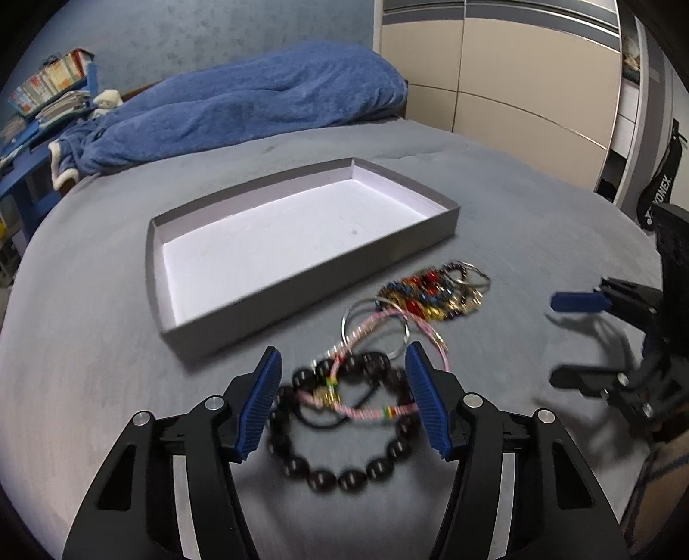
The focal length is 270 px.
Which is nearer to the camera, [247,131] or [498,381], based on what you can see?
[498,381]

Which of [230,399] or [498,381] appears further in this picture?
[498,381]

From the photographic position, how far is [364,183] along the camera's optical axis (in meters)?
0.365

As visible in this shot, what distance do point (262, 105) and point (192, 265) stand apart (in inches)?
30.98

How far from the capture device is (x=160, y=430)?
0.061 meters

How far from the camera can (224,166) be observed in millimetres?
470

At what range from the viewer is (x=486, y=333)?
0.583 feet

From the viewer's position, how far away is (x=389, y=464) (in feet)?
0.351

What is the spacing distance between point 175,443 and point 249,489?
73mm

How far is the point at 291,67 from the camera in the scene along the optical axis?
2.541ft

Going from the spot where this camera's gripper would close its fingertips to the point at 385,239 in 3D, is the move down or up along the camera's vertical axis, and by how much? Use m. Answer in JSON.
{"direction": "up", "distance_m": 0.069}

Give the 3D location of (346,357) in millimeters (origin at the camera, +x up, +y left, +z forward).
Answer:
(-42, -1, 149)

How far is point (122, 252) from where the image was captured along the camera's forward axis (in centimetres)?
25.3

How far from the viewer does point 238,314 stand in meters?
0.152

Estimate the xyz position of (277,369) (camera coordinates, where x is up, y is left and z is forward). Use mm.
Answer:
(-37, 29, 109)

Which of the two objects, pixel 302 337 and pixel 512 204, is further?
pixel 512 204

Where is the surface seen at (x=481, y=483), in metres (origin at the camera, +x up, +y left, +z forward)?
(-0.047, -0.032, 0.043)

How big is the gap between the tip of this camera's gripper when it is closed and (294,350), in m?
0.051

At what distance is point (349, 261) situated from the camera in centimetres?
18.9

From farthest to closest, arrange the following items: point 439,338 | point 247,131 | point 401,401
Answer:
1. point 247,131
2. point 439,338
3. point 401,401

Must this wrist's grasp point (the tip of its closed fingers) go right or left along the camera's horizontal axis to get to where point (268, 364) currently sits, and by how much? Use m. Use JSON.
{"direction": "left", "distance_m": 0.031}

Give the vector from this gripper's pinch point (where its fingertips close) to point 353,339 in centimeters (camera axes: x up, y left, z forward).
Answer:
(-0.1, -0.6, 4.2)

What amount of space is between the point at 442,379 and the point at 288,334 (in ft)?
0.382

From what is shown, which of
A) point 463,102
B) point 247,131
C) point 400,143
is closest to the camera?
point 400,143

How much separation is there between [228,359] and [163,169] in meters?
0.646

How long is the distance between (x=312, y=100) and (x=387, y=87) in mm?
288

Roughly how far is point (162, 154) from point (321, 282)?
842 mm
